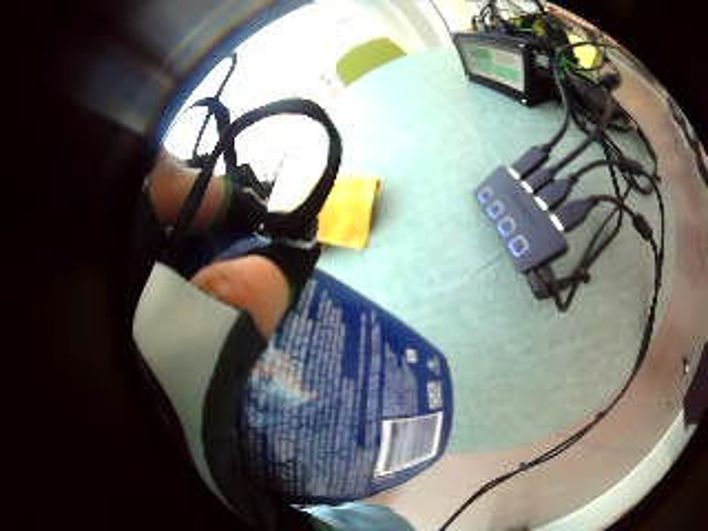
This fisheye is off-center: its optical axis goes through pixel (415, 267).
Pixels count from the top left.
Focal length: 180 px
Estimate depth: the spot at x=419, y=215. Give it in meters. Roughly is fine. About 0.19 m.
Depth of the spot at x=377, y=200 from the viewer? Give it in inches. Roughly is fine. Its depth is about 9 in.
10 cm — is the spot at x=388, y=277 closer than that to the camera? No.
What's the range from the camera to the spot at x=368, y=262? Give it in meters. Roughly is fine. I'd say 0.21 m.
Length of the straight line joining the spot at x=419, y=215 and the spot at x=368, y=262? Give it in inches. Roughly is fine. Somewhere around 3 in.
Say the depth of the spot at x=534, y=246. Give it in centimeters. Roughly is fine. It's about 11 cm away.
